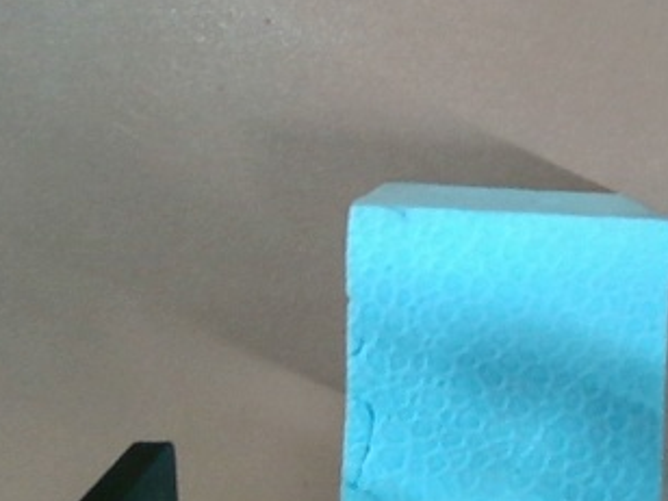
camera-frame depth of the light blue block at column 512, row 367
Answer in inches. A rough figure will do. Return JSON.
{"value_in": 6}
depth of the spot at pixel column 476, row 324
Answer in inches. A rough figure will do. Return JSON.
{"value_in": 6}
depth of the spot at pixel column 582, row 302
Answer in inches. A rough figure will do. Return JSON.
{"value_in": 6}
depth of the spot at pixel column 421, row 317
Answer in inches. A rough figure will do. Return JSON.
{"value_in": 6}
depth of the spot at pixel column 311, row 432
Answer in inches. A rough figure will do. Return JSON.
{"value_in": 9}
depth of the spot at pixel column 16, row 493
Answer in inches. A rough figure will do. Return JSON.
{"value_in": 10}
